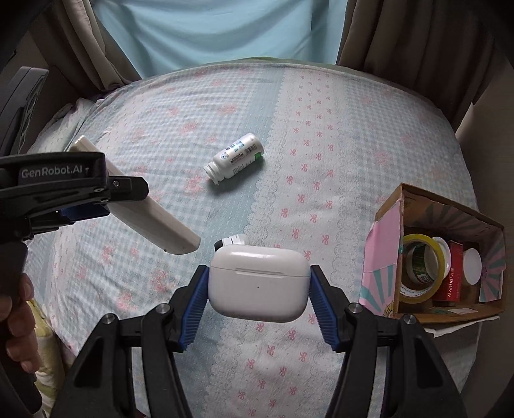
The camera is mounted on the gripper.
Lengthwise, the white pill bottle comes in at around 4.2 in.
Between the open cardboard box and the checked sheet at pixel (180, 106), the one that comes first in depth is the open cardboard box.
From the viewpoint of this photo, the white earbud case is 3.9 in away.
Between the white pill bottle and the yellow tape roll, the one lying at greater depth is the white pill bottle.
